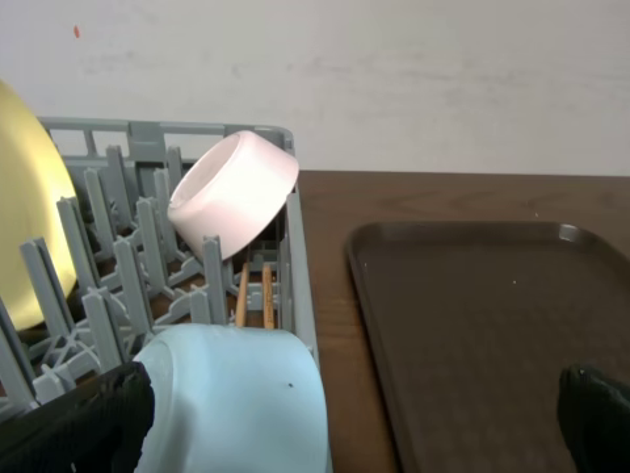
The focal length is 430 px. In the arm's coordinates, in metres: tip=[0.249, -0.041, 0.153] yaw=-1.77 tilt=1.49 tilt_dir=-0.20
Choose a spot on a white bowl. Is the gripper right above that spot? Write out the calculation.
White bowl: at (234, 189)
Going straight down, the gripper lands: below the picture
Gap right in the picture ≈ -0.083 m
Gap up in the picture ≈ 0.222 m
Picture right, in the arm's axes = (cos(yaw), sin(yaw)) = (cos(-1.77), sin(-1.77)) = (-0.198, -0.980)
Picture up, in the arm's axes = (-sin(yaw), cos(yaw)) = (0.980, -0.198)
Move = gap right · picture right + gap up · picture up = -0.083 · (-0.198, -0.980) + 0.222 · (0.980, -0.198) = (0.234, 0.037) m
New position = tip + move = (0.249, -0.041) + (0.234, 0.037) = (0.483, -0.004) m
Distance to move = √(0.234² + 0.037²) = 0.237 m
Lined up (within 0.02 m)? 0.237 ≥ 0.02, so no
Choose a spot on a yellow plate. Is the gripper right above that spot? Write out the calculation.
Yellow plate: at (0, 181)
Going straight down, the gripper lands: below the picture
Gap right in the picture ≈ -0.247 m
Gap up in the picture ≈ 0.213 m
Picture right, in the arm's axes = (cos(yaw), sin(yaw)) = (cos(-1.77), sin(-1.77)) = (-0.198, -0.980)
Picture up, in the arm's axes = (-sin(yaw), cos(yaw)) = (0.980, -0.198)
Move = gap right · picture right + gap up · picture up = -0.247 · (-0.198, -0.980) + 0.213 · (0.980, -0.198) = (0.258, 0.200) m
New position = tip + move = (0.249, -0.041) + (0.258, 0.200) = (0.507, 0.159) m
Distance to move = √(0.258² + 0.200²) = 0.326 m
Lined up (within 0.02 m)? 0.326 ≥ 0.02, so no
